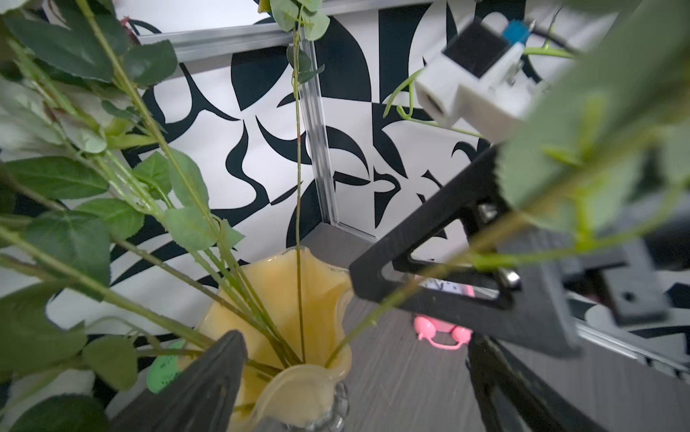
Question: gap between jaw tips and the knobbly lime-green stem at (x=80, y=276) (m)? Round it. Tell me briefly.
Answer: I'd put it at 0.14 m.

